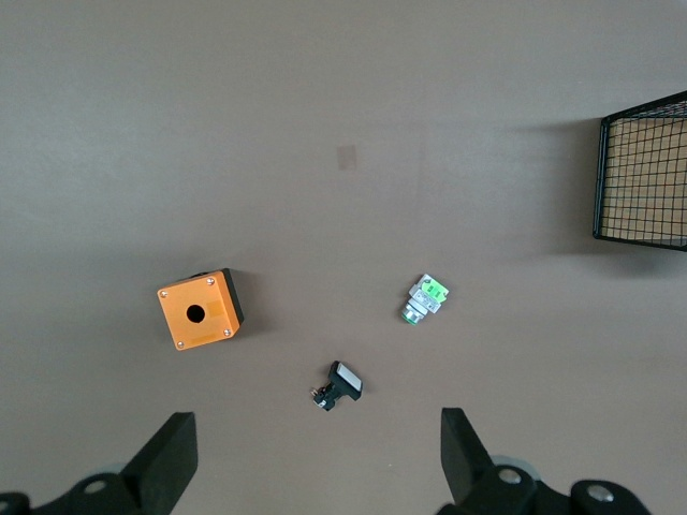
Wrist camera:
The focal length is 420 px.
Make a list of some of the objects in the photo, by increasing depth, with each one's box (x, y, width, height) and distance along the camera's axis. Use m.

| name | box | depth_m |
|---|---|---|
| orange box | [158, 268, 86, 83] | 0.496 |
| white green electrical component | [401, 274, 48, 51] | 0.529 |
| black switch component | [311, 360, 52, 51] | 0.537 |
| black wire basket | [594, 91, 93, 160] | 0.542 |

